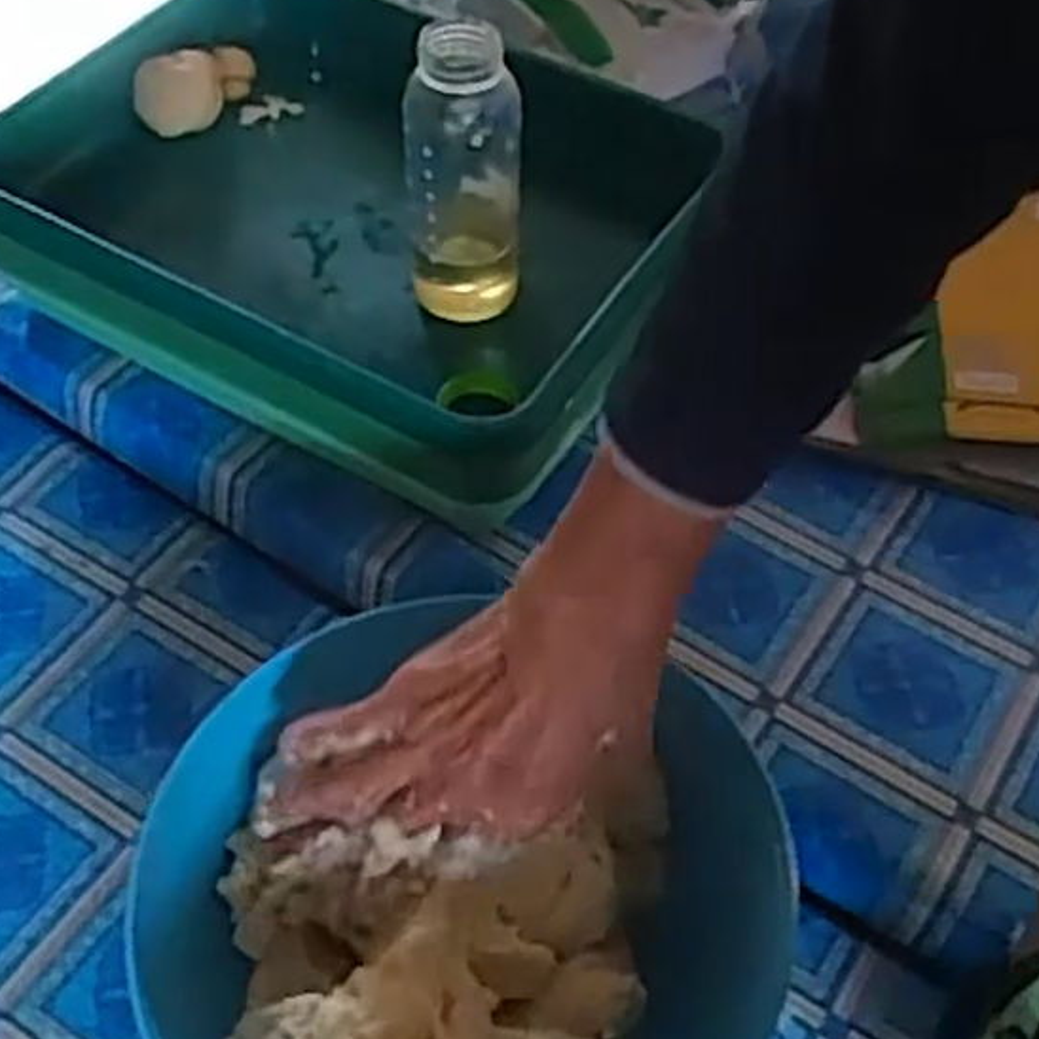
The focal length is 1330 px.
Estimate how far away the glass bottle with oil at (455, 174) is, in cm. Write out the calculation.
Endpoints: (463, 21), (463, 326)
True size ≈ 15.3 cm
Apparent size = 326 - 21 = 305 px
Depth = focal length * true size / apparent size = 1330 * 15.3 / 305 = 66.7 cm
